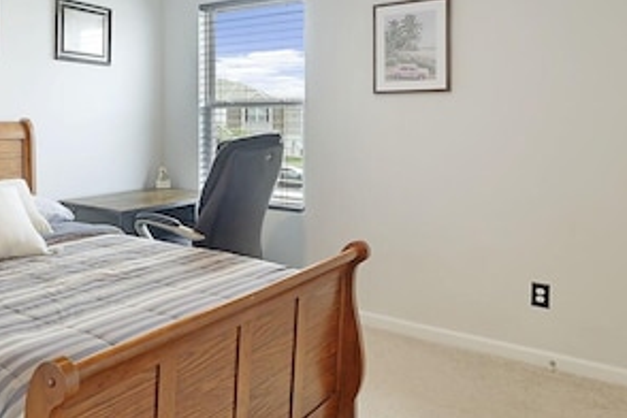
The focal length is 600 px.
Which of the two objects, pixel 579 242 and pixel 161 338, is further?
pixel 579 242

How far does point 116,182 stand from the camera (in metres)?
4.19

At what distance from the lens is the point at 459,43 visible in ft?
11.5

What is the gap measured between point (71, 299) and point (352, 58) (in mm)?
2496

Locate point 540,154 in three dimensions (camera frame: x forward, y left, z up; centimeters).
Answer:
(342, -113, 31)

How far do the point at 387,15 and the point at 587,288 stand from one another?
5.88 feet

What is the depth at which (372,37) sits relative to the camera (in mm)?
3748

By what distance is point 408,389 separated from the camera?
3.17 meters

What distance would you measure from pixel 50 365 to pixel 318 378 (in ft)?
4.50

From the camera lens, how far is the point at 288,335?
84.2 inches

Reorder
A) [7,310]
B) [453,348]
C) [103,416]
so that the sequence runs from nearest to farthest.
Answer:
[103,416] → [7,310] → [453,348]

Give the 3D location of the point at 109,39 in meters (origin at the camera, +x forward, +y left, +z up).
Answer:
(3.99, 1.46, 1.22)

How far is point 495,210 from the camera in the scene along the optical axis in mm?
3568

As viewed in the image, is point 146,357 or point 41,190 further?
point 41,190

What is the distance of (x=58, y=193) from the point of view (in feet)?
12.3

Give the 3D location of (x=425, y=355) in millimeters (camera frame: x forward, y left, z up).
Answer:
(3622, -560, -772)

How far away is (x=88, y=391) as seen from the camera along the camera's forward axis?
1.27 meters

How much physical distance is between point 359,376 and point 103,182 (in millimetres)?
2427

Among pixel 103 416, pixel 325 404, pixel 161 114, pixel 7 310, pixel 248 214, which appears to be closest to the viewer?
pixel 103 416

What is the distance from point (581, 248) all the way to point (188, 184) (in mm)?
2554

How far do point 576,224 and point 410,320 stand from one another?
3.51 feet

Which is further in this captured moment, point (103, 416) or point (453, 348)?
point (453, 348)

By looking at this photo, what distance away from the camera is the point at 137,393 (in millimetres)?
1460
